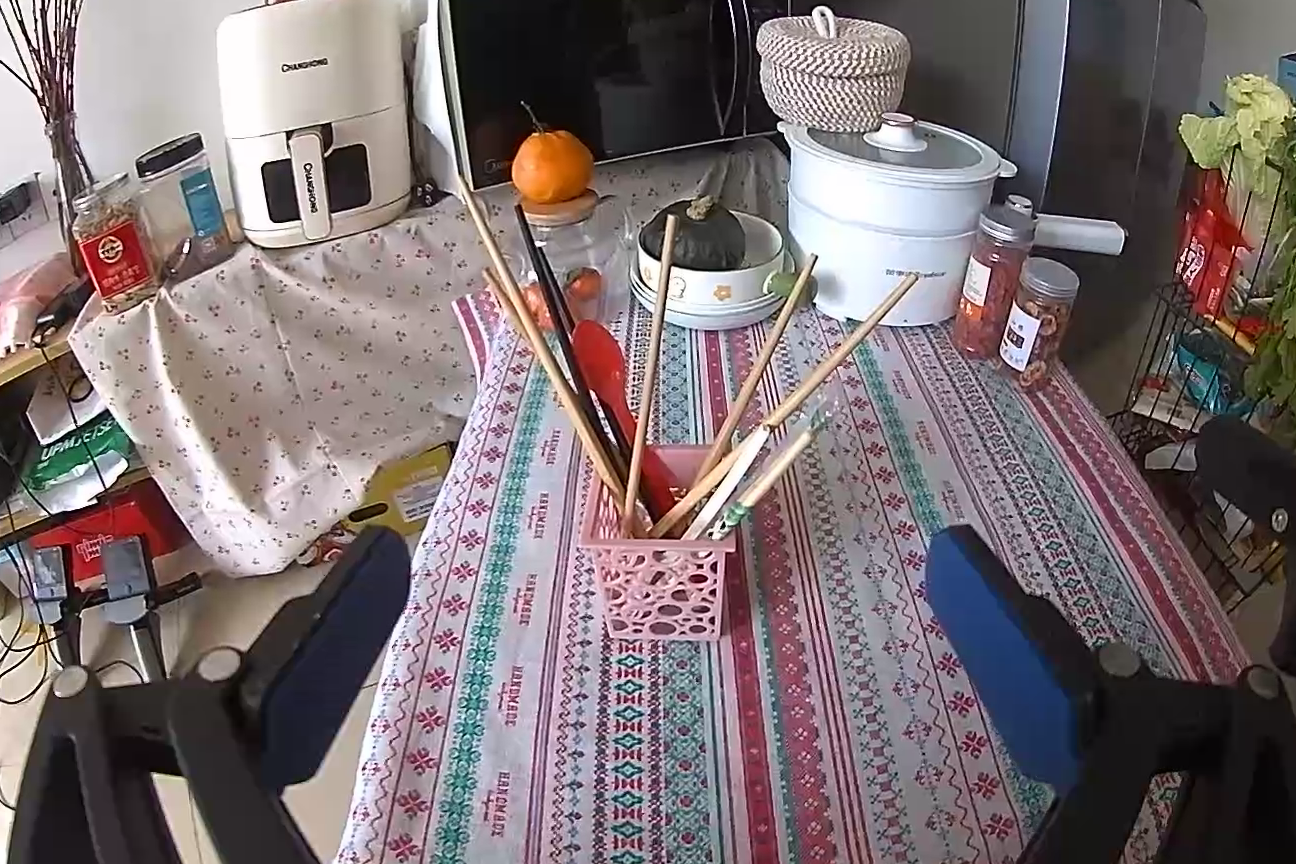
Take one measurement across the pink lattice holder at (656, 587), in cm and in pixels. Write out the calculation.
True span ≈ 7.0 cm
Opposite edges: (591, 554), (724, 578)
Apparent span = √((724 − 591)² + (578 − 554)²) = 135 px
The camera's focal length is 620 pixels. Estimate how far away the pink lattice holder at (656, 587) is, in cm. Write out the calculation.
Distance = focal length × true span ÷ apparent span = 620 × 7.0 ÷ 135 = 32.1 cm
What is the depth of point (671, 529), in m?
0.327
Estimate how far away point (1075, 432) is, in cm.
46.1
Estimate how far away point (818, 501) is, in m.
0.428
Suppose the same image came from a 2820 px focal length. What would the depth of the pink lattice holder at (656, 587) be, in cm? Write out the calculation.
Distance = focal length × true span ÷ apparent span = 2820 × 7.0 ÷ 135 = 146.2 cm
